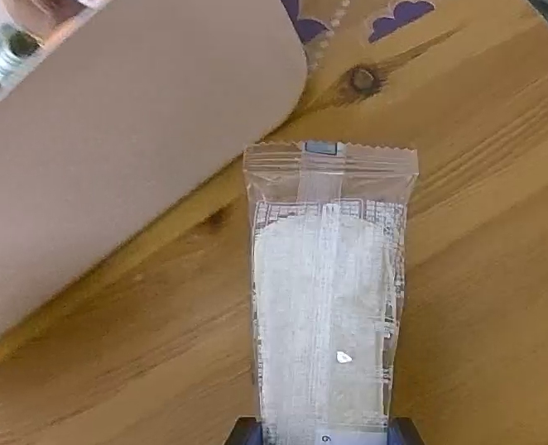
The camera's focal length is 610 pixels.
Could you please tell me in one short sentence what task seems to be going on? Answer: The gripper seems to be picking up or putting down a clear packet on a wooden surface.
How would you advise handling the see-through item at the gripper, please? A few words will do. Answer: Grip gently by the sides.
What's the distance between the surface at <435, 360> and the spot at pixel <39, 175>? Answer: 14.6 centimetres
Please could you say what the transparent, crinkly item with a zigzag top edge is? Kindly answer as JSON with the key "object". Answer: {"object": "sealed clear plastic packet"}
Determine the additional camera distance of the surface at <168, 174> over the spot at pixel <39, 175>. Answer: 4.0 centimetres
